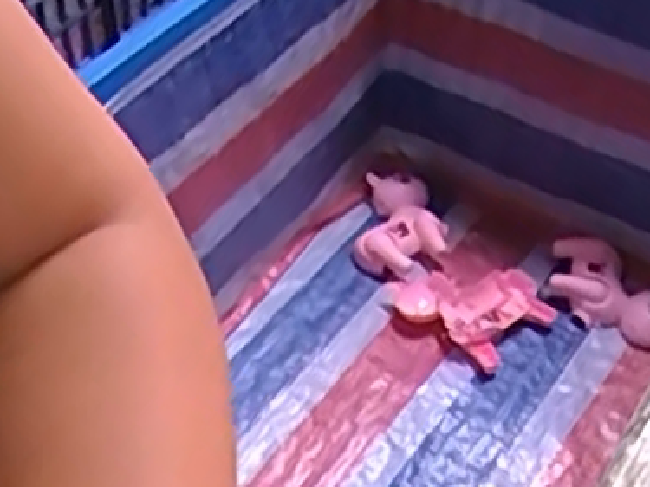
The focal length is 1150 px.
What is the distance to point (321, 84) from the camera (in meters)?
1.306

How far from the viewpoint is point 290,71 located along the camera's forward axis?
1.189 m

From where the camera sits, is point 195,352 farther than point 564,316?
No

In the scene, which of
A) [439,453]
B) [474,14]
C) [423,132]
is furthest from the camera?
[423,132]

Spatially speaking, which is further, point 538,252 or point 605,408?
point 538,252

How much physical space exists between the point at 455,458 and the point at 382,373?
130mm

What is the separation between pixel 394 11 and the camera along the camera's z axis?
4.734 ft

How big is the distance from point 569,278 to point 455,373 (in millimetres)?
192

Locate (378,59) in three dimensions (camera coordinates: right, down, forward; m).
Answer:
(0.070, -0.240, 1.495)

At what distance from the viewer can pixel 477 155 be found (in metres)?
1.454

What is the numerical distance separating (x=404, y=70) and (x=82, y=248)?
1.191m

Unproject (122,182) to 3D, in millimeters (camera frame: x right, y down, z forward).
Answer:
(-59, -18, 342)

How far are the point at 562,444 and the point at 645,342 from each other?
0.182m

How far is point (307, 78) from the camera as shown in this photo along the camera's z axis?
1.227 m

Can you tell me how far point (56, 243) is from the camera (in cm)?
32.1

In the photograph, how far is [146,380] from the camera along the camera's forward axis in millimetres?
315

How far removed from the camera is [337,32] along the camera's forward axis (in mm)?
1222

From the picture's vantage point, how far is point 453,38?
53.95 inches

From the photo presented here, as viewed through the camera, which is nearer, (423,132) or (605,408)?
(605,408)

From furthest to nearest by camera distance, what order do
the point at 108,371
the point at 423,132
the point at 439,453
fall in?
1. the point at 423,132
2. the point at 439,453
3. the point at 108,371

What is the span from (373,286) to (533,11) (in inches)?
14.68

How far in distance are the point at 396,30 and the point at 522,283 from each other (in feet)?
1.210

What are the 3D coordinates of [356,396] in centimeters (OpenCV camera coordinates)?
(3.4, 16.6, 125.3)
